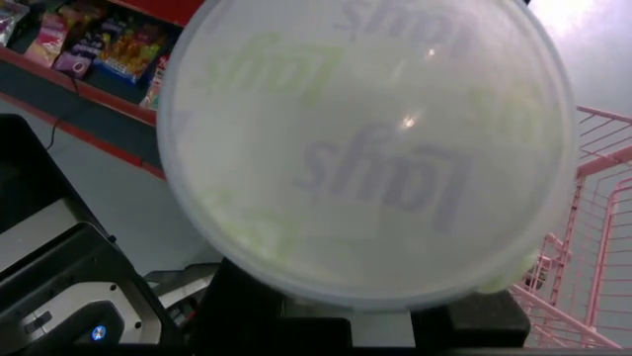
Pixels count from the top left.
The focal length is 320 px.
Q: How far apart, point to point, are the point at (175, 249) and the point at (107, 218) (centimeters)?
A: Around 32 centimeters, point to point.
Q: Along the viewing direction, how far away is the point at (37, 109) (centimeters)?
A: Roughly 138 centimeters.
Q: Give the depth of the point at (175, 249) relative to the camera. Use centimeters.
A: 120 centimeters, roughly.
